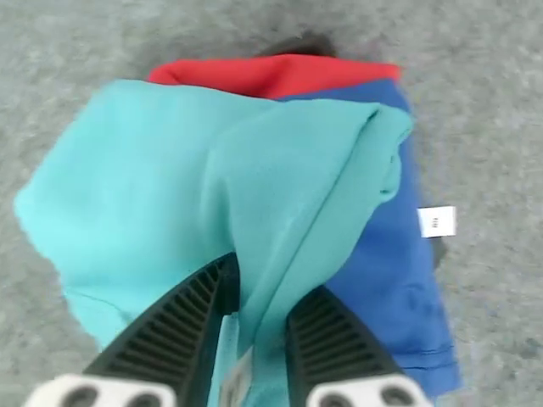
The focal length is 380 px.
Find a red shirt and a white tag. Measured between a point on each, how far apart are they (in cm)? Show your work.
Red shirt: pixel (280, 71), depth ≈ 21.1 cm
White tag: pixel (437, 220), depth ≈ 23.8 cm
Difference across the image ≈ 12.8 cm
Depth difference = 23.8 - 21.1 = 2.7 cm
Total distance = √(difference across the image² + depth difference²) = √(12.8² + 2.7²) = 13.1 cm
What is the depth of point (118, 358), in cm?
8.4
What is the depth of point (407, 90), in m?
0.24
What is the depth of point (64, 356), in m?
0.25
